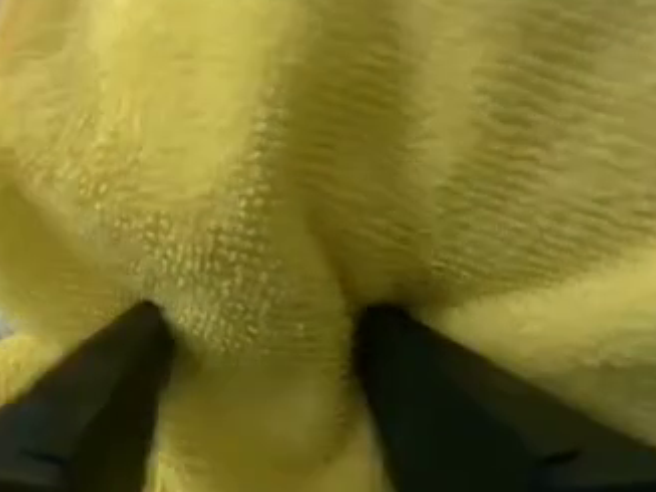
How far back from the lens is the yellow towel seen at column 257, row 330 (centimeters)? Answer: 9.7
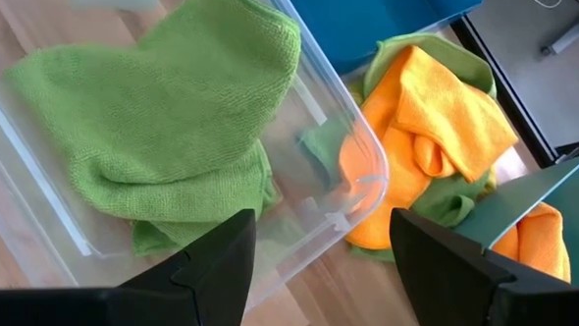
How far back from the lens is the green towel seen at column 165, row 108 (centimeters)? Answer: 21.4
